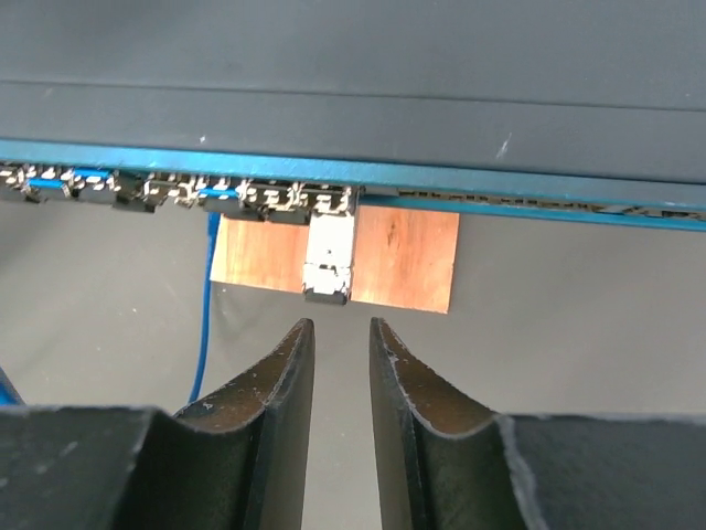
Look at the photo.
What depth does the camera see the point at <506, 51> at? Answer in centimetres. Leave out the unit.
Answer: 9.9
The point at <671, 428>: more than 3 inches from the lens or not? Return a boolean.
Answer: False
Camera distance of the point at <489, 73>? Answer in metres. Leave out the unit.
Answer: 0.099
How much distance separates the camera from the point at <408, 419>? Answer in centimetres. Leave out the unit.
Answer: 7.2
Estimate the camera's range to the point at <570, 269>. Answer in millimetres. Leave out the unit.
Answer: 386
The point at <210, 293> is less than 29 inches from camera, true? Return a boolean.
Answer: True
